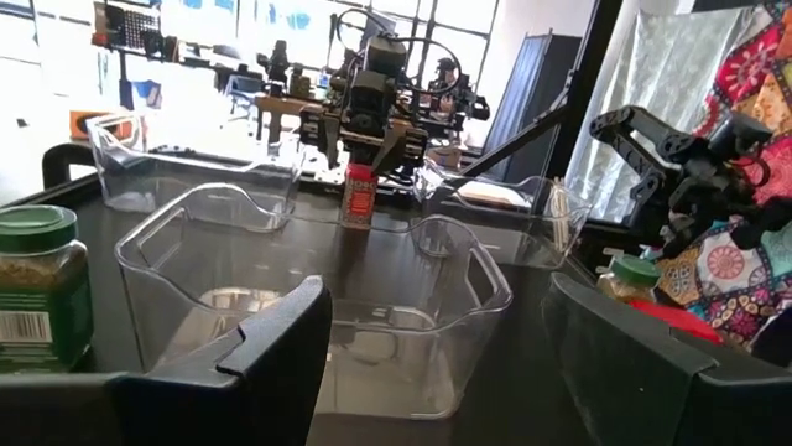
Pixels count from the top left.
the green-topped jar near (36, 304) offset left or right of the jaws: 23.4 cm left
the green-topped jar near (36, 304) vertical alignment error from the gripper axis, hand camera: 7.3 cm down
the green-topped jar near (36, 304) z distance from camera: 24.4 cm
